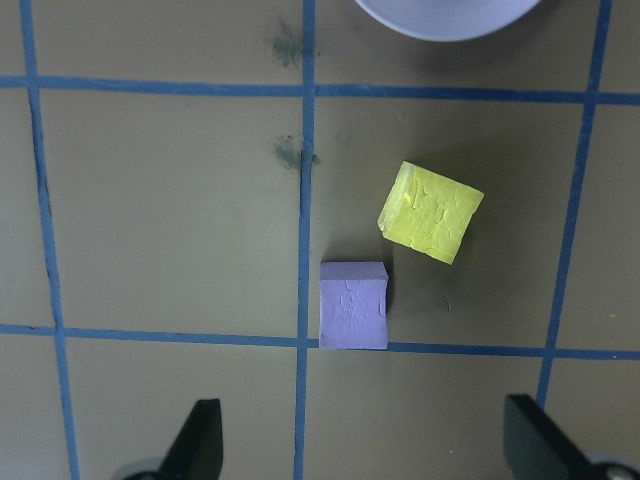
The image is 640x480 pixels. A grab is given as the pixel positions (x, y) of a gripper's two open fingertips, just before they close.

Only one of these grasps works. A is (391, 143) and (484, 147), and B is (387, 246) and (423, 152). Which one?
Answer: B

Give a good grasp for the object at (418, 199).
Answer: [[376, 188], [472, 229]]

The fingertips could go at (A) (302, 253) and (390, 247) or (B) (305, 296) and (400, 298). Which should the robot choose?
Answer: B

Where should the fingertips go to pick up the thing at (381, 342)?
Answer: [[309, 302], [396, 300]]

